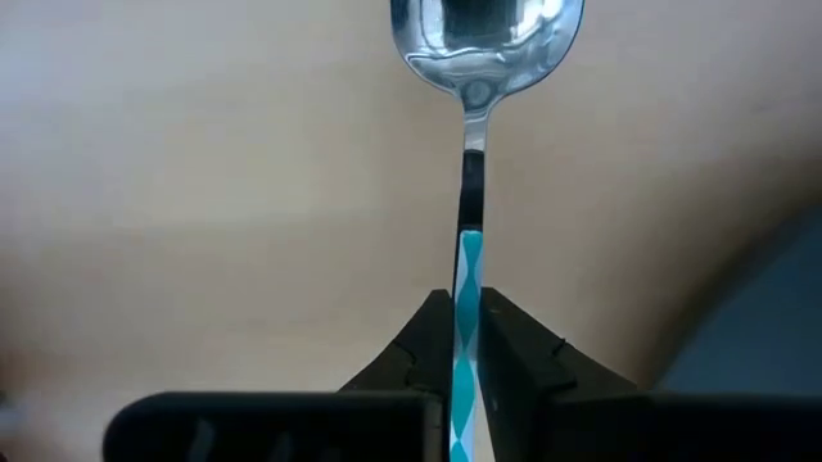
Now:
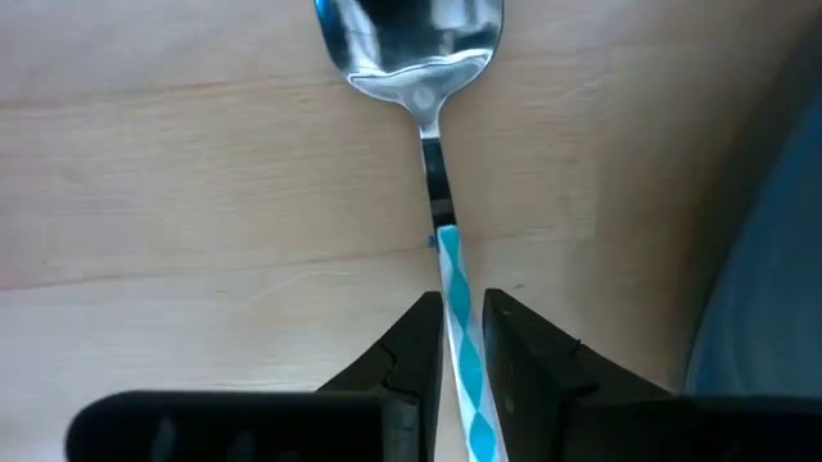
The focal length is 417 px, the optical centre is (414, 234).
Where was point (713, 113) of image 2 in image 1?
[643, 320]
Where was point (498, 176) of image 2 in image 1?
hidden
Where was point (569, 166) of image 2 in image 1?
hidden
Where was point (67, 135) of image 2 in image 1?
[258, 339]
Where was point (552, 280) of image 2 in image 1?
hidden
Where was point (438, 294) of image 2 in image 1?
on the gripper
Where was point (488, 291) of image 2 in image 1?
on the gripper
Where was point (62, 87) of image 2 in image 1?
[258, 317]
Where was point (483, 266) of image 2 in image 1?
hidden
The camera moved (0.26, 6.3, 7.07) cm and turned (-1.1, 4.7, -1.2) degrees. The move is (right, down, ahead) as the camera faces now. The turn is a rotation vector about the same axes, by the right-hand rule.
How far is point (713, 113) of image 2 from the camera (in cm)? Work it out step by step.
Same point in image 1: (643, 320)
Lens distortion: small
Without the rotation = (643, 320) rotated by (1.1, -4.7, 1.2) degrees = (598, 313)
Shift in y = 313 - 113 = 200 px
Pixels from centre = 313 - 234 = 79 px
Depth = (focal length * move down - pixels from centre * move ahead) / shift = (417 * 6.3 - 79 * 7.07) / 200 = (2627.1 - 558.53) / 200 = 2068.57 / 200 = 10.3 cm
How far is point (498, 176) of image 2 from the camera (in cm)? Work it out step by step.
Same point in image 1: hidden, so can't triangulate
Depth: about 10.7 cm
